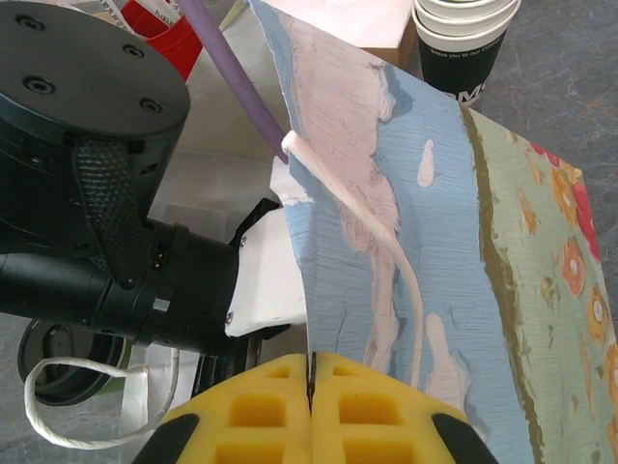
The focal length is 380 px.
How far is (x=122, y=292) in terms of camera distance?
0.15m

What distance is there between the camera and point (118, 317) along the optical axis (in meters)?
0.16

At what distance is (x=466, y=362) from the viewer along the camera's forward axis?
0.490ft

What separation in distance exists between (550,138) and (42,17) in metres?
0.41

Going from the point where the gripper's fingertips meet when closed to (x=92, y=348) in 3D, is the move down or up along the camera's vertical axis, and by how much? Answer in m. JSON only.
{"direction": "down", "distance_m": 0.056}

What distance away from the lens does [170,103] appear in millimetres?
117

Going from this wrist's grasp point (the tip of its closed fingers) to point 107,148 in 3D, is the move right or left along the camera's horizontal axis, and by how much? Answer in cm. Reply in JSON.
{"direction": "left", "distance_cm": 5.5}

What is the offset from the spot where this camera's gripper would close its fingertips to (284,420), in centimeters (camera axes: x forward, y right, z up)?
(-2.8, -0.5, 0.2)

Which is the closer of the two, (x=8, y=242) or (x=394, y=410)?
(x=394, y=410)

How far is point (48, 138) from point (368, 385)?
3.77 inches

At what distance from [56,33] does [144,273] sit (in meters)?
0.09

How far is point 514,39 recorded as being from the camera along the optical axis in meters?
0.43

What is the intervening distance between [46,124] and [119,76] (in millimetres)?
29

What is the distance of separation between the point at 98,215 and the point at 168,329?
7.0 centimetres

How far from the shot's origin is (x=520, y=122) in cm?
38.9

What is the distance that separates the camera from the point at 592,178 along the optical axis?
0.35 m

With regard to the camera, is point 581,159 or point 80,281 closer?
point 80,281

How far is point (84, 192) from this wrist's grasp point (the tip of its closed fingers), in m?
0.08

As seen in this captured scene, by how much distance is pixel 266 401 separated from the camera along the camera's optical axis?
7.1 centimetres

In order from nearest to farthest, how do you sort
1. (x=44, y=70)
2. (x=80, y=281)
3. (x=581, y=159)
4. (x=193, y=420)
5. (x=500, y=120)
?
(x=193, y=420) < (x=44, y=70) < (x=80, y=281) < (x=581, y=159) < (x=500, y=120)

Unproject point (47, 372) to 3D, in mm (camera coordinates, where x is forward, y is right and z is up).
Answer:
(285, -202, -109)

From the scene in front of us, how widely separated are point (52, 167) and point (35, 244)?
37mm

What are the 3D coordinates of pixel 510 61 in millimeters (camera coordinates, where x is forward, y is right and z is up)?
(418, 221, 187)

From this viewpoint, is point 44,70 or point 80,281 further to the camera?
point 80,281

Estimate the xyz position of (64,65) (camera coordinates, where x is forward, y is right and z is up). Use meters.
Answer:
(0.102, -0.068, 0.044)

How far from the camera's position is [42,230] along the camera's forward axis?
0.389 feet

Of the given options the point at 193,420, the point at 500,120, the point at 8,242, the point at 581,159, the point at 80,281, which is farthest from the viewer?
the point at 500,120
